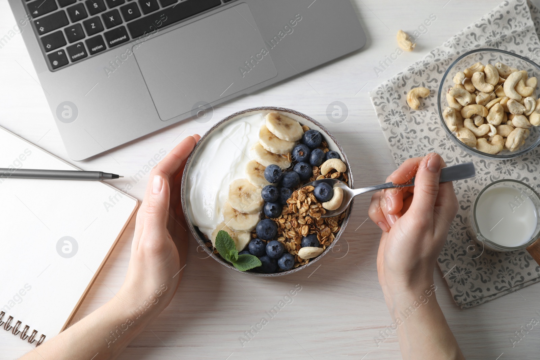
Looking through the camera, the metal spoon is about 15.1 inches away.
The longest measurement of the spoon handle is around 4.3 inches.
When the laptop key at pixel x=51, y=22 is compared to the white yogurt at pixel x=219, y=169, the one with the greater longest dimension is the white yogurt.
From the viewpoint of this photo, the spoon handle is 14.7 inches away.
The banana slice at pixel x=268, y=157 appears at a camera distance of 15.4 inches.
